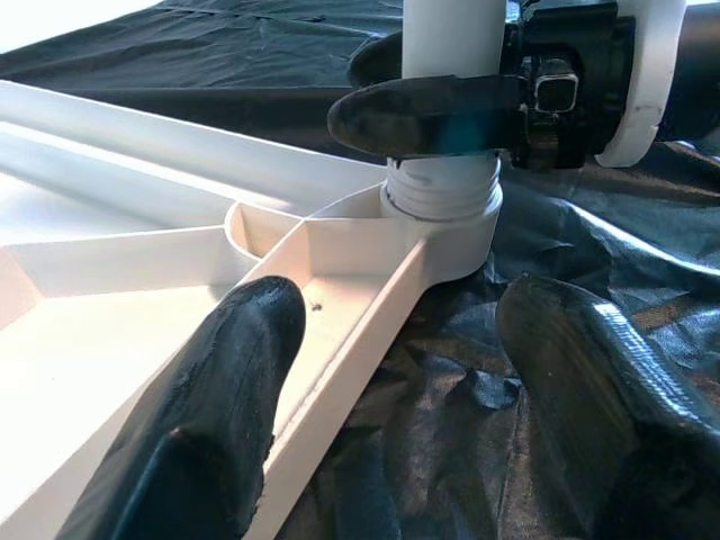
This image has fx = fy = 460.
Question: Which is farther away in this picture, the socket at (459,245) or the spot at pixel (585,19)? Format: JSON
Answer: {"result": "socket at (459,245)"}

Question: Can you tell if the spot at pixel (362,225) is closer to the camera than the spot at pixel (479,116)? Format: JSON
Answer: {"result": false}

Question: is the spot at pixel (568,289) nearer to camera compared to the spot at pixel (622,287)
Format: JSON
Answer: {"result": true}

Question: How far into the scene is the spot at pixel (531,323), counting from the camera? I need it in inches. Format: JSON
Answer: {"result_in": 3.3}

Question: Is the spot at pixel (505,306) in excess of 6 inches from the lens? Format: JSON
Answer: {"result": false}

